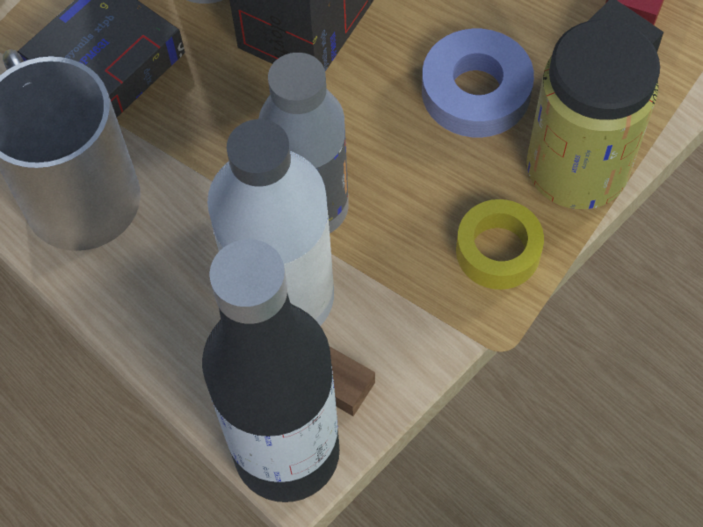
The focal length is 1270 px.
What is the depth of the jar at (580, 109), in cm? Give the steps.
True size ≈ 6.1 cm
Edges: (539, 96), (644, 131)
Size in the image = √((644 − 539)² + (131 − 96)²) = 111 px
Depth = focal length × true size / size in the image = 1270 × 6.1 / 111 = 69.8 cm
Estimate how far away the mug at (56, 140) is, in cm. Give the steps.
True size ≈ 12.1 cm
Edges: (28, 59), (94, 248)
Size in the image = √((94 − 28)² + (248 − 59)²) = 200 px
Depth = focal length × true size / size in the image = 1270 × 12.1 / 200 = 76.8 cm
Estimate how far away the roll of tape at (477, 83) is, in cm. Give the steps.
True size ≈ 6.9 cm
Edges: (422, 83), (532, 83)
Size in the image = 532 − 422 = 110 px
Depth = focal length × true size / size in the image = 1270 × 6.9 / 110 = 79.7 cm
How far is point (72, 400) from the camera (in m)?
1.713
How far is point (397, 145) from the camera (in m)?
0.800
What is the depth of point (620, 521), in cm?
162.4
